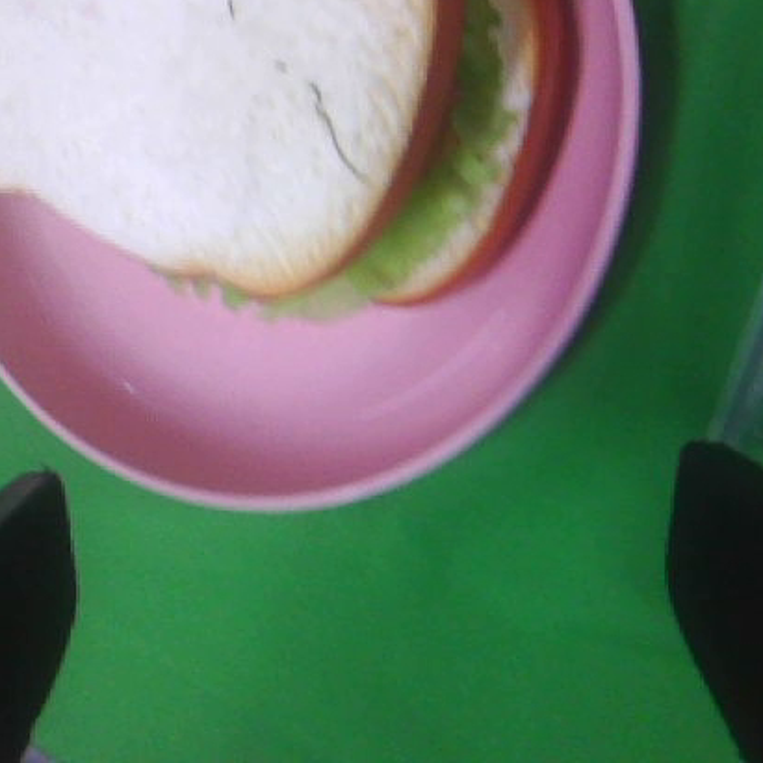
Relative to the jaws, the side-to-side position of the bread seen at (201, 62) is 3.5 centimetres left.
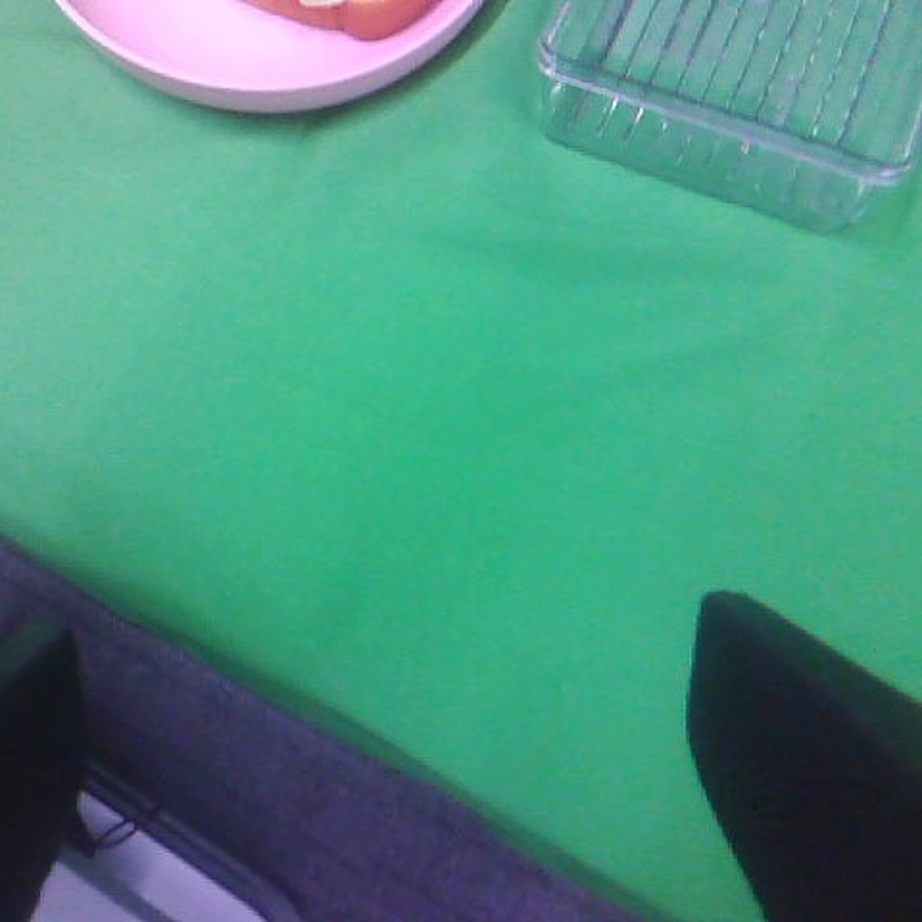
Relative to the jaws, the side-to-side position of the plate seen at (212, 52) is 5.9 centimetres left.
